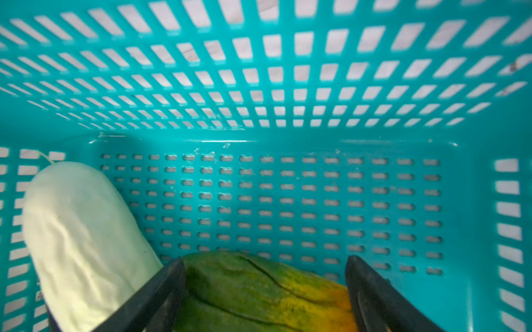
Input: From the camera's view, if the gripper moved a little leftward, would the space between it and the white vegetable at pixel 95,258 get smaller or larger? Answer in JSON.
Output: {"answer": "smaller"}
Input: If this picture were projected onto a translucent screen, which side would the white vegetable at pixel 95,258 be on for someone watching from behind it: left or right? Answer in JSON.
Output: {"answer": "right"}
